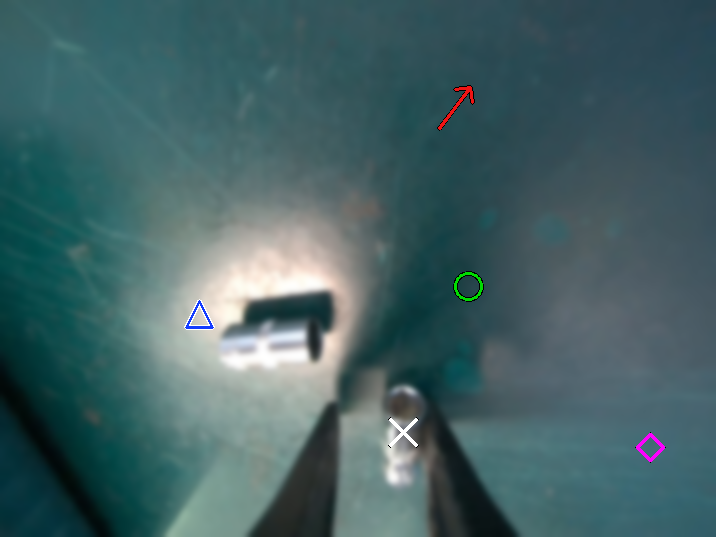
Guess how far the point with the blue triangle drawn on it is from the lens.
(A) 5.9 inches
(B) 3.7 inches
(B) 3.7 inches
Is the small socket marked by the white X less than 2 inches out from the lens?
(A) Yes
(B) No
(B) No
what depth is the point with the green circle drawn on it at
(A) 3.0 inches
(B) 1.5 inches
(A) 3.0 inches
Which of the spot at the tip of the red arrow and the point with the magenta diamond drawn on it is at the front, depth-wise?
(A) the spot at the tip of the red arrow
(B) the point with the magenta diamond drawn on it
(A) the spot at the tip of the red arrow
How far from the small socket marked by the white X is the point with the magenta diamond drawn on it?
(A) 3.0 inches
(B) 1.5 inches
(A) 3.0 inches
